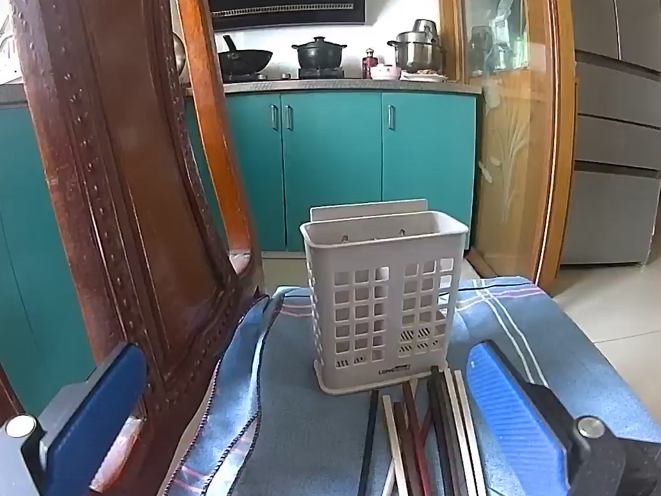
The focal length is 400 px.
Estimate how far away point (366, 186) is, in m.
1.70
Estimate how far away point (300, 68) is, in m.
1.79
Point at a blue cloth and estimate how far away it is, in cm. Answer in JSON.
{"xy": [262, 493], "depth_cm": 25.1}
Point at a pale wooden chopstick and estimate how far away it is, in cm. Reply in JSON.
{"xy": [469, 418], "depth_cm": 31.4}
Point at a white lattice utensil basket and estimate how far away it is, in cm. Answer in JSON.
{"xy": [383, 276], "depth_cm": 33.9}
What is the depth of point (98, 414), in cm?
8.0
